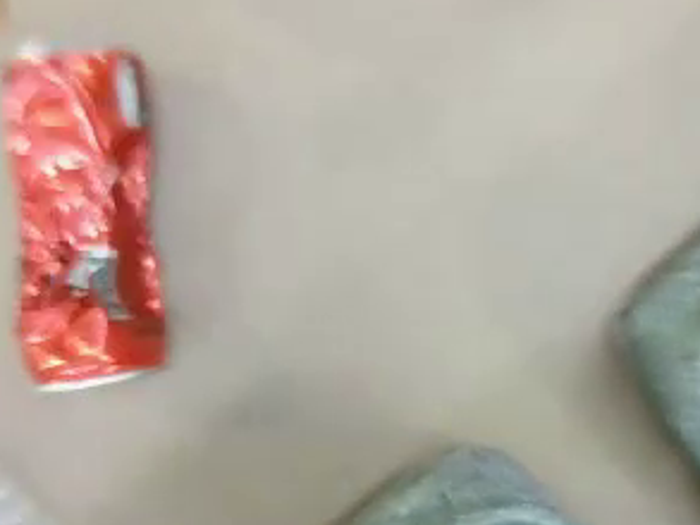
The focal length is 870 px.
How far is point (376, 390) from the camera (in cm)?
33.9
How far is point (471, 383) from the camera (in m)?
0.335
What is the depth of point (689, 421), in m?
0.277
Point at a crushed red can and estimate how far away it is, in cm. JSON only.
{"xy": [72, 103], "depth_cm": 28.8}
